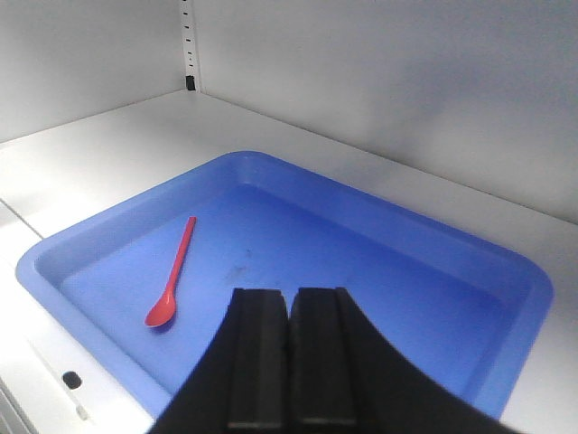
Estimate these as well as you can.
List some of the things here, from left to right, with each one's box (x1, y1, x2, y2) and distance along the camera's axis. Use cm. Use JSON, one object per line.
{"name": "blue plastic tray", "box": [17, 152, 553, 417], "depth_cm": 33.1}
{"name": "red spoon", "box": [144, 216, 197, 327], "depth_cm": 32.5}

